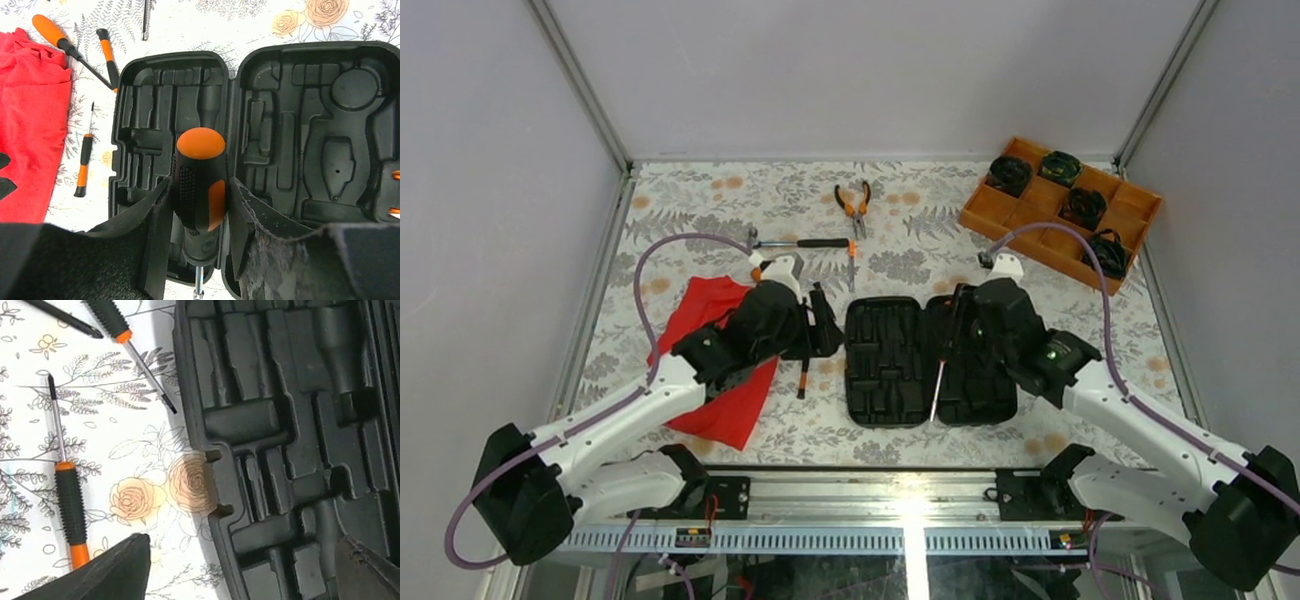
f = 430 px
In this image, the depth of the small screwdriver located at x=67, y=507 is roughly 234 millimetres.
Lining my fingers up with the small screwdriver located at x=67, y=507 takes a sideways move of 96 millimetres to the left.
